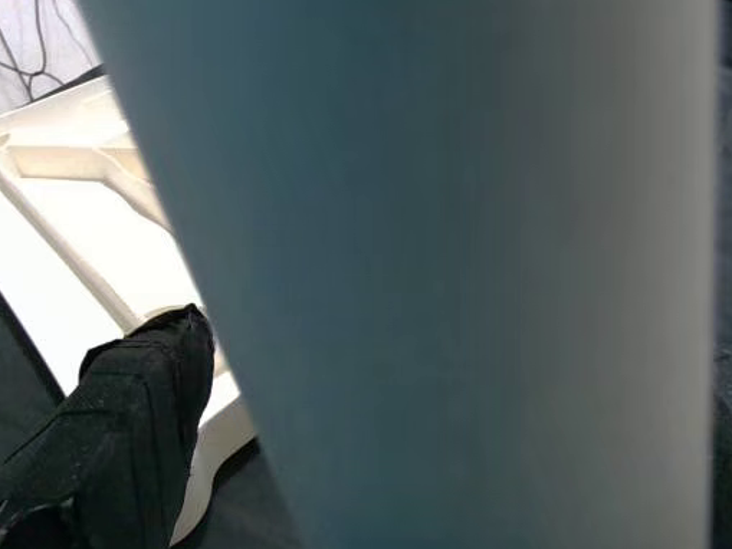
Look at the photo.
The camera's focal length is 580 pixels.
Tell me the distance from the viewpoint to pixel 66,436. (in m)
0.07 m

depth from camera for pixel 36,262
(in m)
0.38 m

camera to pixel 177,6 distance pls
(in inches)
2 in

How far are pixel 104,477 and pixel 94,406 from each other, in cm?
1 cm

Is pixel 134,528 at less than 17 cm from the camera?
yes

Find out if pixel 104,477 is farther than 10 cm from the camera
no

